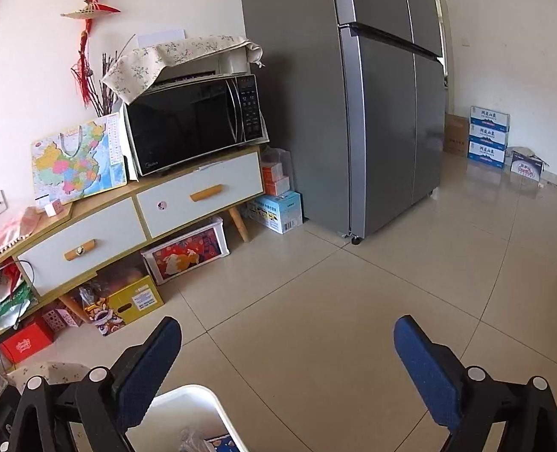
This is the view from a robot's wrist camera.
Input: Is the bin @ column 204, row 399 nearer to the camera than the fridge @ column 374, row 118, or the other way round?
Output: the bin
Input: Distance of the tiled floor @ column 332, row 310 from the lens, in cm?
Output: 73.7 cm
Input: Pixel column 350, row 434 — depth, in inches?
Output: 16.0 in
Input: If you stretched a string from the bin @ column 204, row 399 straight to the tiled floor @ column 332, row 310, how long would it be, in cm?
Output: 51.3 cm
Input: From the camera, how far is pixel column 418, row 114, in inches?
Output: 38.3 in
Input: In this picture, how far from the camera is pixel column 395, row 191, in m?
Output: 1.011 m
